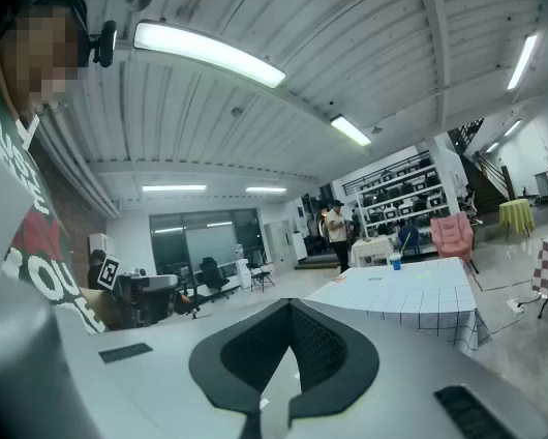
Query: Does the table at <421, 288> lie farther from the camera than the spot at pixel <260, 255>? True or false?
Result: False.
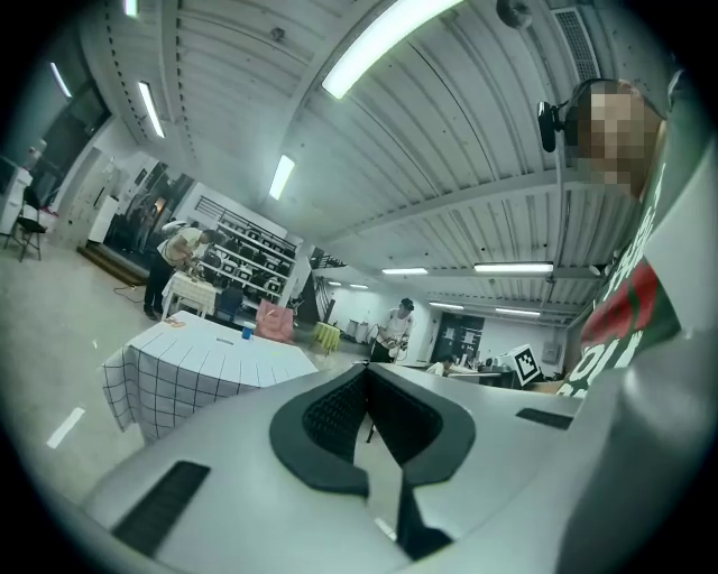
Query: Does the cup at <246, 332> lie farther from the camera than the spot at pixel <244, 192>? True or false?
Result: False.
